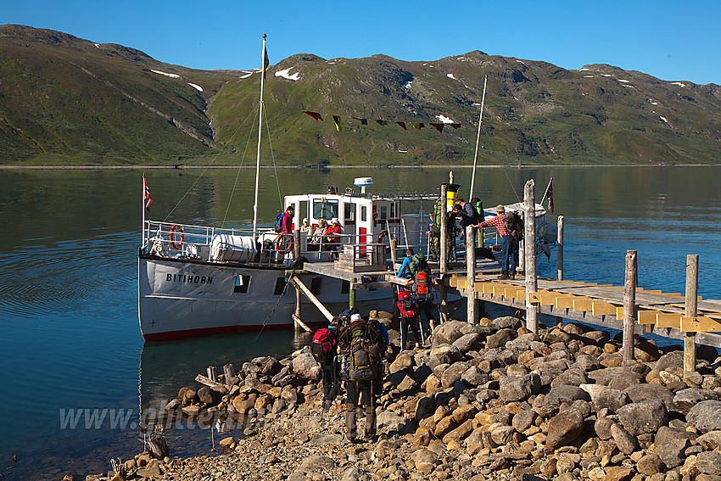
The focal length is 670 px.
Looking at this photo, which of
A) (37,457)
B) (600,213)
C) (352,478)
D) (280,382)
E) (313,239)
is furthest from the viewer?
(600,213)

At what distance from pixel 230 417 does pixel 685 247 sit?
37.8 m

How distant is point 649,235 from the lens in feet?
166

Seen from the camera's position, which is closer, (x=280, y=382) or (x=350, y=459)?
(x=350, y=459)

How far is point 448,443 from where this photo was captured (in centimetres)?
1266

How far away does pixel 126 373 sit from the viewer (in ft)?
66.3

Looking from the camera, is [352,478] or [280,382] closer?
[352,478]

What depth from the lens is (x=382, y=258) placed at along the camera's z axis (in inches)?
883

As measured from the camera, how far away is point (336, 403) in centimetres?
1588

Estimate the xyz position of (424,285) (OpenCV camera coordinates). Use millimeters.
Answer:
(1858, 1305, 19453)

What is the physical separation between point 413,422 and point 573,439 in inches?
142

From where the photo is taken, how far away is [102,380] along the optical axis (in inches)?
763

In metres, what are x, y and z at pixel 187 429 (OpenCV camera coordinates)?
(-4.00, 4.36, 15.45)

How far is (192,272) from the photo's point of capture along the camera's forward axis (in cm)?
2316

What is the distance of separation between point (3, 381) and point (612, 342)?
1670cm

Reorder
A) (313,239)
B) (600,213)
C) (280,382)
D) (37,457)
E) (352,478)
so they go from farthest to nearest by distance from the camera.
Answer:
(600,213)
(313,239)
(280,382)
(37,457)
(352,478)

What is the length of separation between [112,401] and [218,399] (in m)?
3.00

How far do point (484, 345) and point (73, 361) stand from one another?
41.5ft

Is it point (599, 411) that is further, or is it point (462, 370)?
point (462, 370)

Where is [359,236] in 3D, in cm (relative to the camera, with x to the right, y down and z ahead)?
(-5, -15, 2408)

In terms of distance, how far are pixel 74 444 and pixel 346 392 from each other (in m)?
6.13

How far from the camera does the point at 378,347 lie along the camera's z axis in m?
13.3

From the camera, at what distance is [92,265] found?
36125mm
